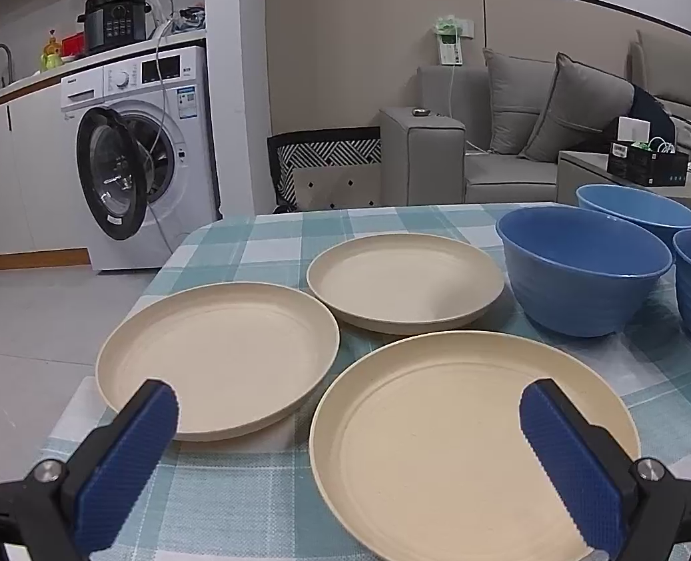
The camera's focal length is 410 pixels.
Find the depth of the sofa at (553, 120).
The depth is 133.1 cm.
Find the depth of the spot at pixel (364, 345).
The depth is 34.1 cm.
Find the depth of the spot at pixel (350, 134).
The depth is 184.9 cm.
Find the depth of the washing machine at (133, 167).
The depth is 111.4 cm.
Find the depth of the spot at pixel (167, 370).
The depth is 31.0 cm.
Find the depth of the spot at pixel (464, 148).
The depth is 114.8 cm.
